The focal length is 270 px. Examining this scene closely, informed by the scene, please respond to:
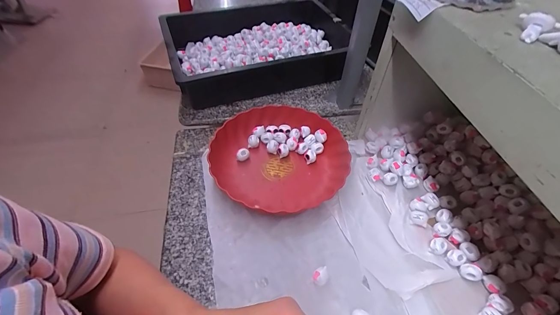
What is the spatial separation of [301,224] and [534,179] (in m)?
0.298

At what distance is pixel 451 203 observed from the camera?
44.8 cm

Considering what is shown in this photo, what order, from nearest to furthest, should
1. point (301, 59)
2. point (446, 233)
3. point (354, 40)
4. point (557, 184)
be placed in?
point (557, 184)
point (446, 233)
point (354, 40)
point (301, 59)

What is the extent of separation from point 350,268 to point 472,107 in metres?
0.266

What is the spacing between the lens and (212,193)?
483mm

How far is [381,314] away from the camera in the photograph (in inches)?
14.27

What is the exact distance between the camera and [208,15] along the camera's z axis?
0.768m

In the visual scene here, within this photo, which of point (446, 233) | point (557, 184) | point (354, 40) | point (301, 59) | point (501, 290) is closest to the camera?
point (557, 184)

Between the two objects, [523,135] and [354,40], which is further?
[354,40]

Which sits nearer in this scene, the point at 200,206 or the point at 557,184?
the point at 557,184

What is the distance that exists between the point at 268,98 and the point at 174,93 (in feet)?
4.969

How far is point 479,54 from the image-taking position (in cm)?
26.1

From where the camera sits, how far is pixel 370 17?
495 mm

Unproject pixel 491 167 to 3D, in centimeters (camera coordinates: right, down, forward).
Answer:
(35.6, 1.7, 46.1)

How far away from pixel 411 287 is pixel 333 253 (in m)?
0.112

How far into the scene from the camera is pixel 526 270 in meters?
0.377

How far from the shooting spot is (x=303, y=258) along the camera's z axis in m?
0.410

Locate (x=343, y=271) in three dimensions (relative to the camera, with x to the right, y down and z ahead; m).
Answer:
(0.093, 0.167, 0.401)

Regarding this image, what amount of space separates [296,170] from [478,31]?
1.101 feet

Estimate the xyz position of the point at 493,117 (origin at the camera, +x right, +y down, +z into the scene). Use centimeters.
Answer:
(19.5, -3.7, 25.1)

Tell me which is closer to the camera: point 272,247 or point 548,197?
point 548,197

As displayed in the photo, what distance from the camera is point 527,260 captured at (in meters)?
0.389

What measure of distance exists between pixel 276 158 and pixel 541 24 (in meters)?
0.397
